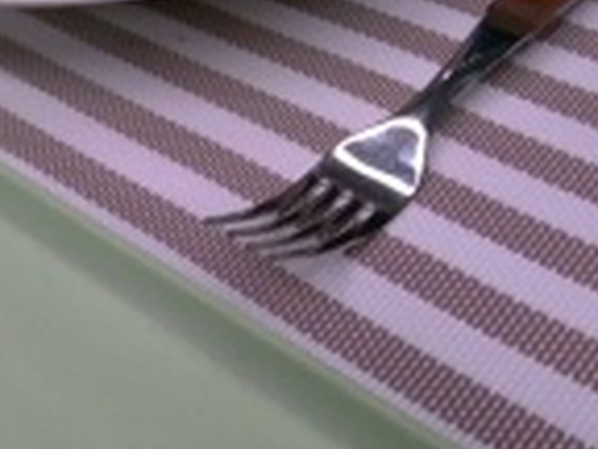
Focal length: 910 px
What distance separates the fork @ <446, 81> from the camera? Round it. About 24 centimeters from the camera.
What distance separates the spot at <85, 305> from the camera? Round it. About 19 centimeters from the camera.
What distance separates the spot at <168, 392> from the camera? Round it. About 18 centimeters from the camera.
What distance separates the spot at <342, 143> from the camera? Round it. About 23 centimeters from the camera.
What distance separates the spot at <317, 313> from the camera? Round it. About 20 centimeters from the camera.
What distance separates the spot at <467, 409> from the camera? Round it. About 18 centimeters from the camera.
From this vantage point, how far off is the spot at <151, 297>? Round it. Maybe 19 centimeters.
